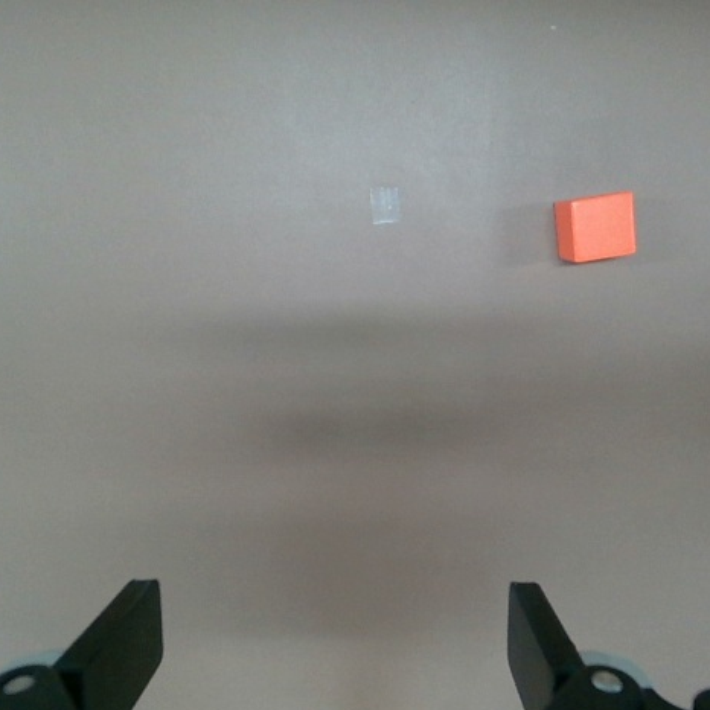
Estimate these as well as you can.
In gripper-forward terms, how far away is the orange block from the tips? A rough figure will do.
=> 32cm
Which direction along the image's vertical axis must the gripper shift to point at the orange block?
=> up
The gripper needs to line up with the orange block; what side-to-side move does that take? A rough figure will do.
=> 19cm to the right
